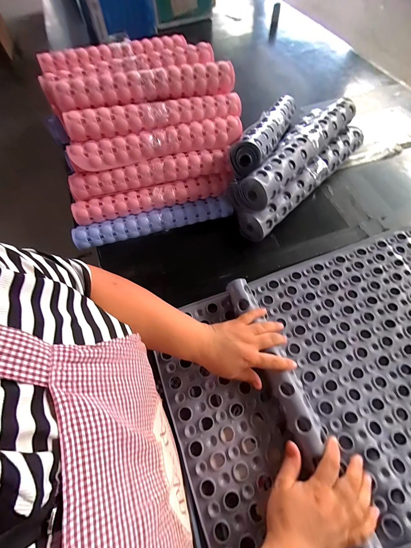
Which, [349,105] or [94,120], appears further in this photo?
[349,105]

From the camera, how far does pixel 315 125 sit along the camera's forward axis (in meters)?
0.589

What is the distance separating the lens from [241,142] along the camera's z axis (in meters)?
0.522

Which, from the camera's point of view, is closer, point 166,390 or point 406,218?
point 166,390

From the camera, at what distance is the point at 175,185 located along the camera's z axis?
22.41 inches

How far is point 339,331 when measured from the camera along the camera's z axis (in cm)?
47.9

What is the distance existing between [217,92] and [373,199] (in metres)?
0.476

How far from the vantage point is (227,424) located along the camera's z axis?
0.419 metres

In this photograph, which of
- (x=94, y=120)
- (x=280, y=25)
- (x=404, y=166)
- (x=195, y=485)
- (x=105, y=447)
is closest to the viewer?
(x=105, y=447)

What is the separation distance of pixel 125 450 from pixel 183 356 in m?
0.191

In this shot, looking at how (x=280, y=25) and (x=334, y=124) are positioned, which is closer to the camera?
(x=334, y=124)

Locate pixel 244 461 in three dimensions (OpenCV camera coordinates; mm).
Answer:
(61, 296, 396)

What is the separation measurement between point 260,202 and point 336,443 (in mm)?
427

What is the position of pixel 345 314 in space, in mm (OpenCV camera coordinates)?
(277, 81, 498)

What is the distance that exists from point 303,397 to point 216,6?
6.605ft

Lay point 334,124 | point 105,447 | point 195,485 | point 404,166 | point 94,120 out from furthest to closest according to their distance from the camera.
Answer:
point 404,166 > point 334,124 > point 94,120 > point 195,485 > point 105,447

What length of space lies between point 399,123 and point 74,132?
3.126ft

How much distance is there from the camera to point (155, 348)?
15.38 inches

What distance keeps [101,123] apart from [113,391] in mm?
497

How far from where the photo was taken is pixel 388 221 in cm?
61.6

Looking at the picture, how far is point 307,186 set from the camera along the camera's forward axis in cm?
59.9

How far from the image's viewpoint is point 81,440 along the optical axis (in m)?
0.186

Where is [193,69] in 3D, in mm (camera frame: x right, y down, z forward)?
(-25, -420, 515)
